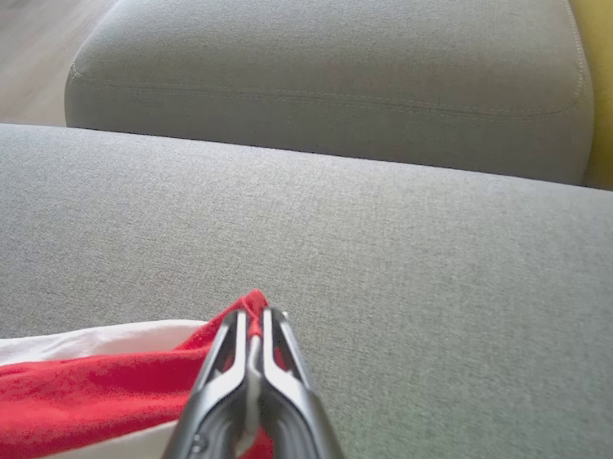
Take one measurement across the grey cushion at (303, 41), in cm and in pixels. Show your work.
Actual size: about 51.2 cm
Edge pixels: (103, 19), (588, 74)
Size in pixels = sqrt((588 - 103)^2 + (74 - 19)^2) = 488 px
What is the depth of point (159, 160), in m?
0.282
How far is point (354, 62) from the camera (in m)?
0.368
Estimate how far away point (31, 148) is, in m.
0.311
